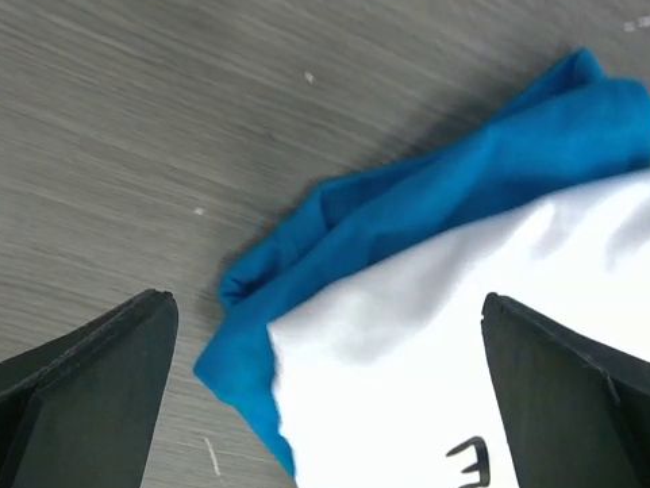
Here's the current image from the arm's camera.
Is point 85,102 in excess of 85 mm from the lens? Answer yes or no.

yes

Guess how far point 25,468 is from the lens. [millimetres] Reply in plain English.

78 mm.

What's the camera's distance to point 119,380 (millimetres)? Reply in plain English.

The camera is 112 mm from point 119,380.

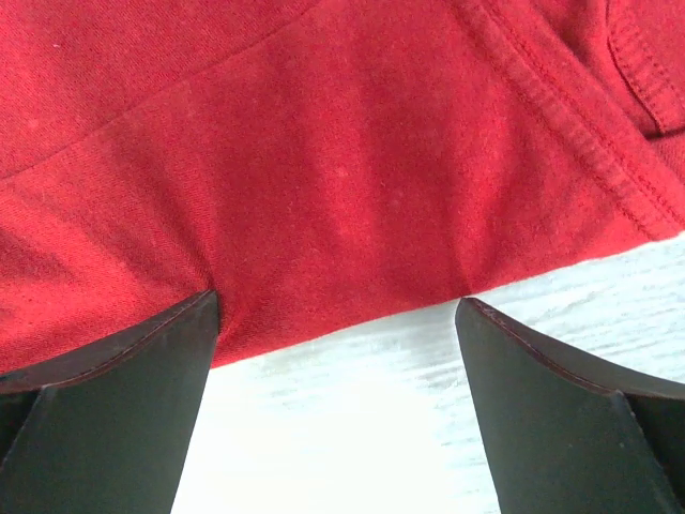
Is point 549,66 in excess of 220 mm from the lens? Answer yes or no.

no

Guess how far point 304,96 is from the lens. [millimetres] Reply in plain English.

126 mm.

What's the camera's distance to point 536,393 (millimetres)? Reply in plain English.

The camera is 89 mm from point 536,393.

